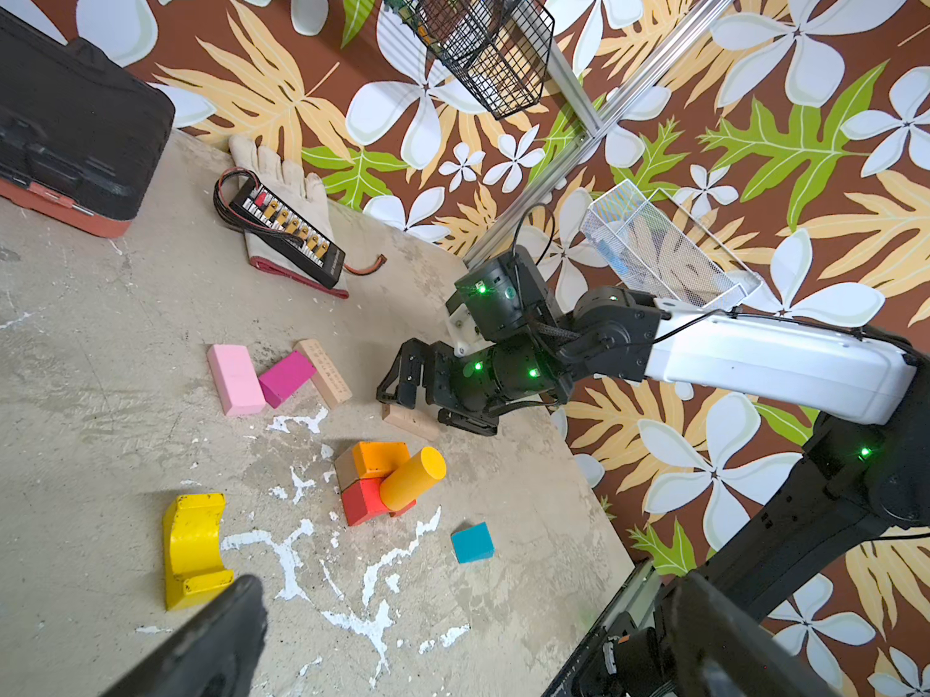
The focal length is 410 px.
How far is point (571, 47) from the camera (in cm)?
71.9
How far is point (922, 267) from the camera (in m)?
0.58
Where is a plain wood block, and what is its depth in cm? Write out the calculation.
Location: (329, 381)
Opposite edges: (302, 340), (342, 402)
Apparent size = √((342 - 302)² + (402 - 340)²) = 74 px
Actual size ≈ 7.5 cm
Depth = focal length × actual size / apparent size = 410 × 7.5 / 74 = 41.6 cm
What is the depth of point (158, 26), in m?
0.46
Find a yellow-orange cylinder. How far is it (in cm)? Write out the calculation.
Location: (423, 469)
Opposite edges: (383, 502), (442, 456)
Apparent size = √((442 - 383)² + (502 - 456)²) = 75 px
Actual size ≈ 6.7 cm
Depth = focal length × actual size / apparent size = 410 × 6.7 / 75 = 36.6 cm
